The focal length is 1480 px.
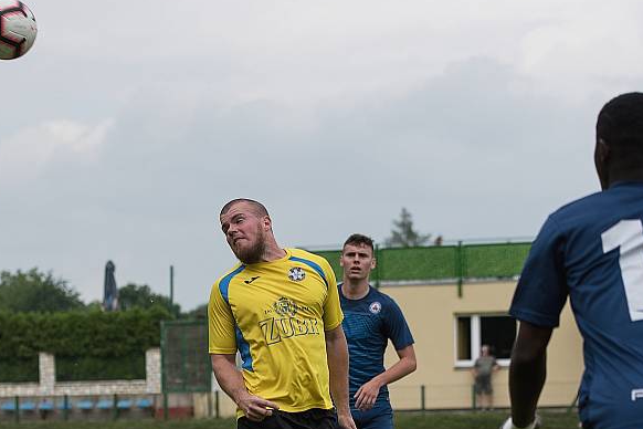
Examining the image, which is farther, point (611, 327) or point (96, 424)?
point (96, 424)

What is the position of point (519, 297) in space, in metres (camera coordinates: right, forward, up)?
(0.64, 4.81, -0.27)

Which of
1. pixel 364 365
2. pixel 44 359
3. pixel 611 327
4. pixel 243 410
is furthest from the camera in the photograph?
pixel 44 359

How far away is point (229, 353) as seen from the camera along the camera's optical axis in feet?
26.4

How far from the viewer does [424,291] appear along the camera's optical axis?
41063 millimetres

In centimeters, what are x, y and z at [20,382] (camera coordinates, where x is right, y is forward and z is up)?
(-1158, 5701, -644)

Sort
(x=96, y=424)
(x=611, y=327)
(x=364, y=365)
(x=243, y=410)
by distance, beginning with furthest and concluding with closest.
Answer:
(x=96, y=424), (x=364, y=365), (x=243, y=410), (x=611, y=327)

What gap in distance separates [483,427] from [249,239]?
26306mm

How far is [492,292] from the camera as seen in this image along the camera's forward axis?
40.4 m

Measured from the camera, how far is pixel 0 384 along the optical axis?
55.6m

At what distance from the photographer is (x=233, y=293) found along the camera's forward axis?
26.3ft

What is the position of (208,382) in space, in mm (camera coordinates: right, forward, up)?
(-3229, 42198, -4772)

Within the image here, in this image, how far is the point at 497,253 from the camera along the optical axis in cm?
4047

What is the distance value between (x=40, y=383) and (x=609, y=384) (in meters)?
51.6

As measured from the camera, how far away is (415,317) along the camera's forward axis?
40.9 meters

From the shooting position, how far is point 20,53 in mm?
14723

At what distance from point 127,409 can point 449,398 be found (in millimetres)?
11043

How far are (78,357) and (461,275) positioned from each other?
21.0 m

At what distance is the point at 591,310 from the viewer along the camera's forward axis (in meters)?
4.68

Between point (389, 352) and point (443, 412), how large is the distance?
370 centimetres

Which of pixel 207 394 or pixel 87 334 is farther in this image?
pixel 87 334

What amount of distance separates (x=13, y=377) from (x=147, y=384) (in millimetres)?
6991

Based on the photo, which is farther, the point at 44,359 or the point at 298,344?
the point at 44,359
